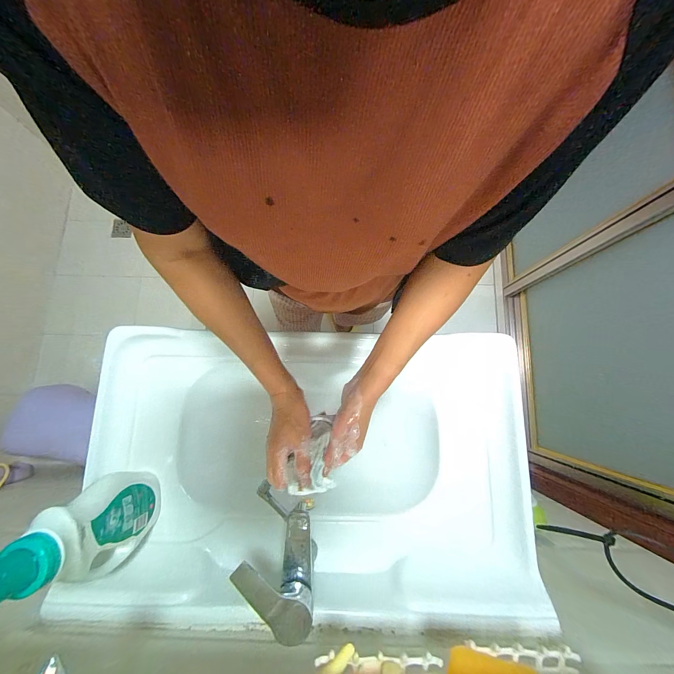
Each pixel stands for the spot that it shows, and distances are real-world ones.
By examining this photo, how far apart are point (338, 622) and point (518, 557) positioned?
0.328 meters

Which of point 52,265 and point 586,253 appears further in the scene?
point 52,265

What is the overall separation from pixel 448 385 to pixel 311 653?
0.493 meters

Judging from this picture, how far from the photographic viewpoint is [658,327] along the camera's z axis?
0.768 metres

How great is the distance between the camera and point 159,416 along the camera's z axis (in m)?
0.590

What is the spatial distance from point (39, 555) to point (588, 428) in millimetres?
1367

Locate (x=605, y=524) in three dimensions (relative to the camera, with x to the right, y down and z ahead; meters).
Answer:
(0.831, 0.582, 0.887)

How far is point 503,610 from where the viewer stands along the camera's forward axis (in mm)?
479

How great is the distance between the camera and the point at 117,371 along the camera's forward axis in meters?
0.569

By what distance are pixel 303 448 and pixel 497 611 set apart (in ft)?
1.504

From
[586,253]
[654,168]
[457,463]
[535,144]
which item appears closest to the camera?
[535,144]

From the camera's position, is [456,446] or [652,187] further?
[652,187]

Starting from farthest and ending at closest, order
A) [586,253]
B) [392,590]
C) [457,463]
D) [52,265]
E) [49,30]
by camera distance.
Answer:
[52,265]
[586,253]
[457,463]
[392,590]
[49,30]

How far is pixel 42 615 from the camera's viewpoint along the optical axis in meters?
0.450

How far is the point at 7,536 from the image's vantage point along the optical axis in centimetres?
106.0

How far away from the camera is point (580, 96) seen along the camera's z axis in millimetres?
166

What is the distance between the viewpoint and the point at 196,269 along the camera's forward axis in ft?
1.147

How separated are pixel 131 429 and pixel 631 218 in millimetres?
1340

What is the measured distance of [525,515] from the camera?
51.7 centimetres

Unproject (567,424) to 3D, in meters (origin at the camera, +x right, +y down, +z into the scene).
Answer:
(0.844, 0.322, 1.049)

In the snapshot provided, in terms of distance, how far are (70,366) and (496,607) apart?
191.4 cm

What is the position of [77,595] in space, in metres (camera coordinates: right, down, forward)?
(-0.445, 0.442, 0.490)

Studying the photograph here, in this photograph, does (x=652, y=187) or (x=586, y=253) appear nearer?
(x=652, y=187)
